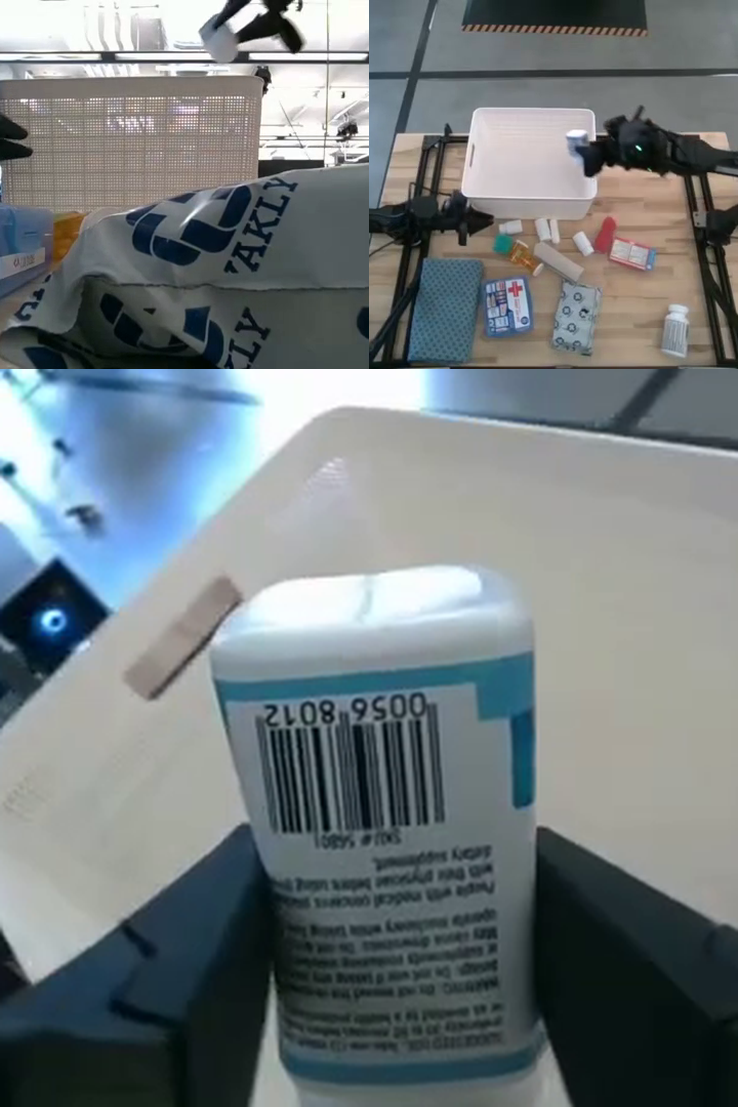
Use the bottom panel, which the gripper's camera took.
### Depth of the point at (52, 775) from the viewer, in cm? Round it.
39

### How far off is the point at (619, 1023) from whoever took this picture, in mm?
77

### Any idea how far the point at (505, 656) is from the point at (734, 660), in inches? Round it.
14

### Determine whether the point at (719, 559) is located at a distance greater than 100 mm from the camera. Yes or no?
Yes.

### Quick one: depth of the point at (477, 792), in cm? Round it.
9

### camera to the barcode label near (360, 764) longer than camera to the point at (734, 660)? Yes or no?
No.

